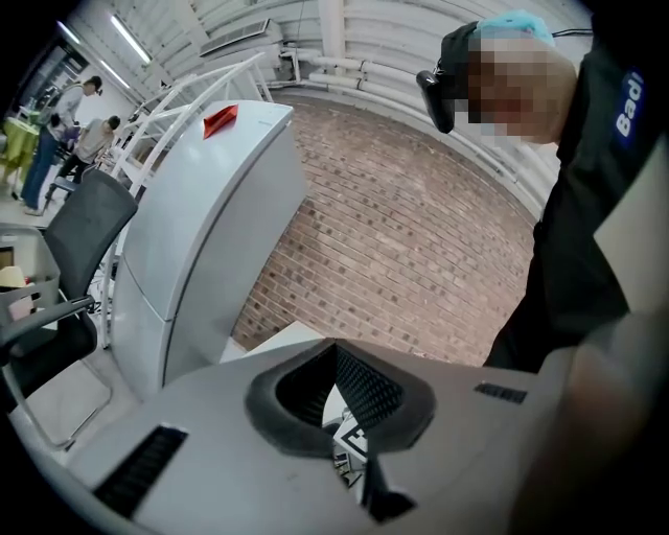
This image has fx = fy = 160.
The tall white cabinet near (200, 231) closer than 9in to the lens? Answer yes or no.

No

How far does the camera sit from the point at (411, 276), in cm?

91.4cm

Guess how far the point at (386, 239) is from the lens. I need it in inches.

37.2in

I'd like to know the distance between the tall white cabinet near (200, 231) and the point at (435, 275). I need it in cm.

117.8cm

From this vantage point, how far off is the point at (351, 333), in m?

0.900m

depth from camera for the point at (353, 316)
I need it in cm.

91.1cm

